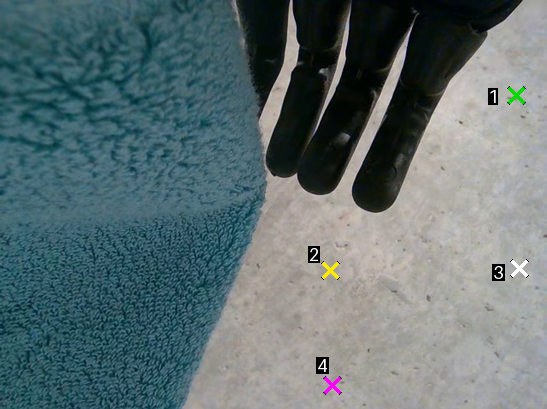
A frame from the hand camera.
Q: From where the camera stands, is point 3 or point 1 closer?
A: Looking at point 3 and point 1, what sits nearer the lens is point 3.
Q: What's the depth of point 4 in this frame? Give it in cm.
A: From the viewpoint of this photo, point 4 is 61.2 centimeters away.
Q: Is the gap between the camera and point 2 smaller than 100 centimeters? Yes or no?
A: Yes
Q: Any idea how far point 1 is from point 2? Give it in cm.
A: Point 1 and point 2 are 56.1 centimeters apart.
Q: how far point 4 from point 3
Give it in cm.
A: The actual distance between point 4 and point 3 is close to 42.0 centimeters.
